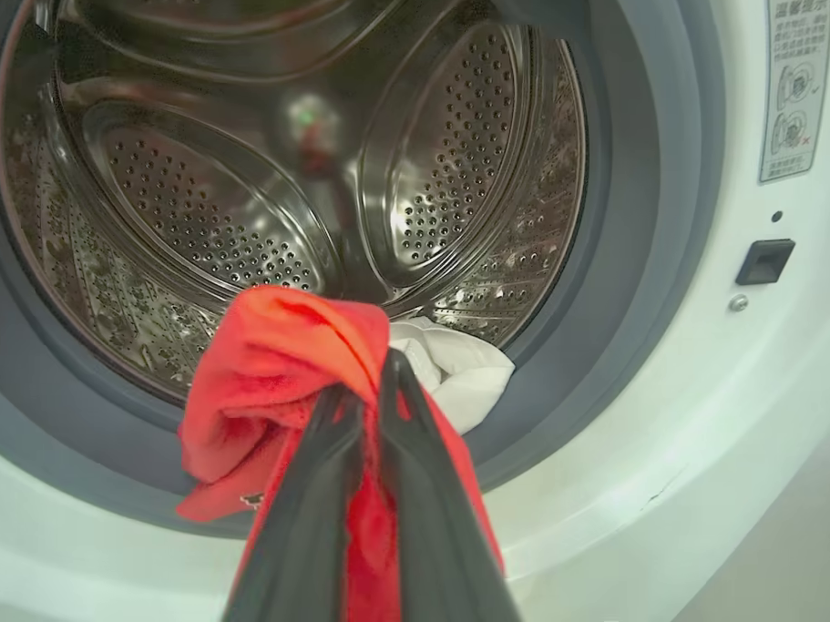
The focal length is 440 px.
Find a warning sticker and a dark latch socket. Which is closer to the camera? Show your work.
Warning sticker: pixel (795, 76), depth ~ 14.6 cm
Dark latch socket: pixel (766, 261), depth ~ 18.8 cm
Depths: 14.6 < 18.8
Answer: warning sticker
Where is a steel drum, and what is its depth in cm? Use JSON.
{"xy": [213, 195], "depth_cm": 49.6}
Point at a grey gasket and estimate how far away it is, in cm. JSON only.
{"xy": [621, 239], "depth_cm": 18.8}
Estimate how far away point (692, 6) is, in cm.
12.8
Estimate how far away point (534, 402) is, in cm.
23.5
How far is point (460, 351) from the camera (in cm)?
27.1
